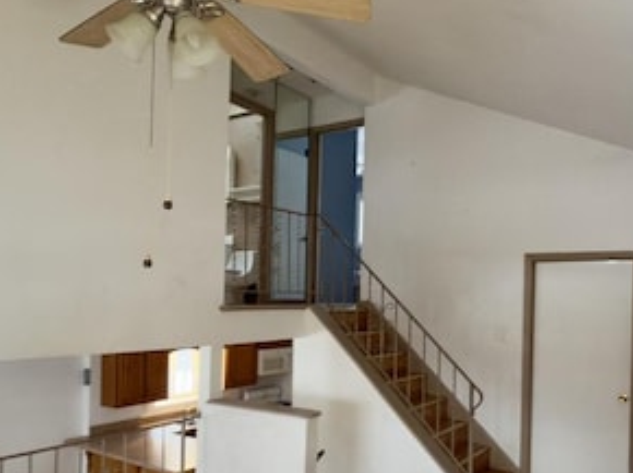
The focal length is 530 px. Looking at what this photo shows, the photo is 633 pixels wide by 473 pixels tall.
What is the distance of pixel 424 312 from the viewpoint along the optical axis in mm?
5281

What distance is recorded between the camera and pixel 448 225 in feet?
17.2

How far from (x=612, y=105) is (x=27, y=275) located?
138 inches

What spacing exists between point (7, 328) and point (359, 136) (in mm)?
4378

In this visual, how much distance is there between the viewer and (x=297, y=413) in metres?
3.98

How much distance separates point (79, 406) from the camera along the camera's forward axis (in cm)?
604

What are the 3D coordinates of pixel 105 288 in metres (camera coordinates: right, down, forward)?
(-1.17, 0.33, 3.21)

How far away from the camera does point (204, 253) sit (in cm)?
374

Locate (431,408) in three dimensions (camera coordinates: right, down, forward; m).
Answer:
(1.11, 1.66, 4.81)

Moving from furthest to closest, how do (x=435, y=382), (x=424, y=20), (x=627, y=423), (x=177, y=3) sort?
(x=435, y=382)
(x=627, y=423)
(x=424, y=20)
(x=177, y=3)

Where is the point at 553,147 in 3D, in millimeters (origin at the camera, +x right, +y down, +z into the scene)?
(2166, -784, 4702)

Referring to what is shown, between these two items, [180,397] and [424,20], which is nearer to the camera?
[424,20]

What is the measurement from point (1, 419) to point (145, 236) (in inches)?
137

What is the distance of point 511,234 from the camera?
4.83 m

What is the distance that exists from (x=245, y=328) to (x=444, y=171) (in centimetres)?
261

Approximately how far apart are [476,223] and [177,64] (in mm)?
3726

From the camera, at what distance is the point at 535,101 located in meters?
3.88

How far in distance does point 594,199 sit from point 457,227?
129 cm

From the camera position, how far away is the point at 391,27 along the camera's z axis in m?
3.57

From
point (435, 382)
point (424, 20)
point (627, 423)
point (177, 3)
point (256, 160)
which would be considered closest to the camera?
point (177, 3)

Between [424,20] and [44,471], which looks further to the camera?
[44,471]

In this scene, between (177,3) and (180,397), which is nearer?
(177,3)

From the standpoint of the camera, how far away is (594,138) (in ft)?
14.3
